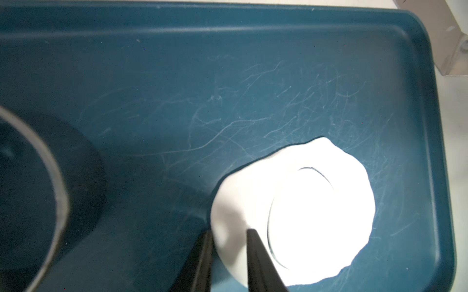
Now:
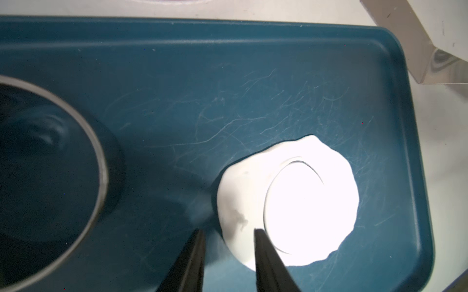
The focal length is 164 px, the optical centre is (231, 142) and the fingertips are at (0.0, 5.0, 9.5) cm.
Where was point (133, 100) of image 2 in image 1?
[114, 101]
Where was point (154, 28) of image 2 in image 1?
[137, 14]
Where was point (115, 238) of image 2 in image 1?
[96, 262]
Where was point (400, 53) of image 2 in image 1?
[425, 40]
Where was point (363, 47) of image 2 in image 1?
[382, 34]
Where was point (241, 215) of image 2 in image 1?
[241, 232]
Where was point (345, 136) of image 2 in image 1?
[360, 137]
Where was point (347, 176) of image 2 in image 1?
[362, 183]
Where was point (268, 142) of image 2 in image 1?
[272, 147]
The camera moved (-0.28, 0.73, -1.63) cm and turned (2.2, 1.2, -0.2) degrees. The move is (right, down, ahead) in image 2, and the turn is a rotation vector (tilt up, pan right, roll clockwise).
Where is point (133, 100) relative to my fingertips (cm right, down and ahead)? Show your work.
Match in image 1: (114, 101)
Lens distortion: small
Without the rotation = (114, 101) rotated by (-2.2, -1.2, 0.2) degrees = (110, 107)
Shift in x = 110 - 133 = -23 px
Pixels from centre = 110 - 231 = -121 px
Depth = (focal length * move right - pixels from centre * move ahead) / shift = (164 * (-0.28) - (-121) * (-1.63)) / (-23) = (-45.92 - 197.23) / (-23) = -243.15 / (-23) = 10.6 cm
Right of the camera ≈ -6.3 cm
Down from the camera ≈ -2.5 cm
Offset = (right, down, depth) - fingertips = (-6.3, -2.5, 10.6) - (0.0, 5.0, 9.5) = (-6.3, -7.5, 1.1) cm
Would closing now pinch that exact spot? no
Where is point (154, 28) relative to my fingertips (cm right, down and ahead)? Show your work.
Match in image 1: (137, 14)
Lens distortion: small
Without the rotation = (137, 14) rotated by (-2.2, -1.2, 0.2) degrees = (136, 22)
Shift in x = 136 - 154 = -18 px
Pixels from centre = 136 - 231 = -95 px
Depth = (focal length * move right - pixels from centre * move ahead) / shift = (164 * (-0.28) - (-95) * (-1.63)) / (-18) = (-45.92 - 154.85) / (-18) = -200.77 / (-18) = 11.2 cm
Right of the camera ≈ -5.2 cm
Down from the camera ≈ -7.3 cm
Offset = (right, down, depth) - fingertips = (-5.2, -7.3, 11.2) - (0.0, 5.0, 9.5) = (-5.2, -12.3, 1.7) cm
Would closing now pinch that exact spot? no
